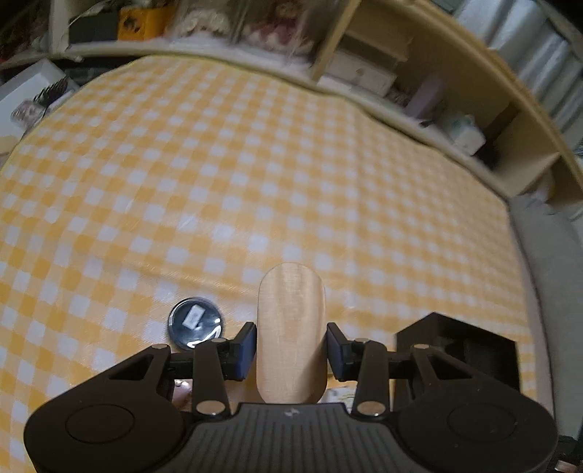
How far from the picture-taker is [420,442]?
0.045m

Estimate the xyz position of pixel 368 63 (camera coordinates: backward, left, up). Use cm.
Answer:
(-48.4, -18.2, 46.8)

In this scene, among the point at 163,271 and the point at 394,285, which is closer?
the point at 163,271

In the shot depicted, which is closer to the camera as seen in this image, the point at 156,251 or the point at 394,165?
the point at 156,251

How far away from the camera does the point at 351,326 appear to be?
0.934 ft

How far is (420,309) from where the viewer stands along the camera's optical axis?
0.330m

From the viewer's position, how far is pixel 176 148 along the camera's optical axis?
0.297 meters

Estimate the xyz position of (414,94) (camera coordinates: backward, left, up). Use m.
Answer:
(-0.582, -0.340, 0.470)

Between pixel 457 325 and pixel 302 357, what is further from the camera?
pixel 457 325

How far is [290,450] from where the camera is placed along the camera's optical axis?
0.047 m

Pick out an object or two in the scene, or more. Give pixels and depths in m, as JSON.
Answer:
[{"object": "round dark lid", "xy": [195, 324], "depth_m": 0.211}]

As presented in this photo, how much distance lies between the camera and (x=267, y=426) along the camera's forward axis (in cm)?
5.5

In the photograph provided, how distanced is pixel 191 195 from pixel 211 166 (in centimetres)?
5.2

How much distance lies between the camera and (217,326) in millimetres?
218

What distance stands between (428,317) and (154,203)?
313 mm

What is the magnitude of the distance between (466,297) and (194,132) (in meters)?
0.476

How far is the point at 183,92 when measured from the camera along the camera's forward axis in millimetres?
348

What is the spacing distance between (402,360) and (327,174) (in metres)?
0.326
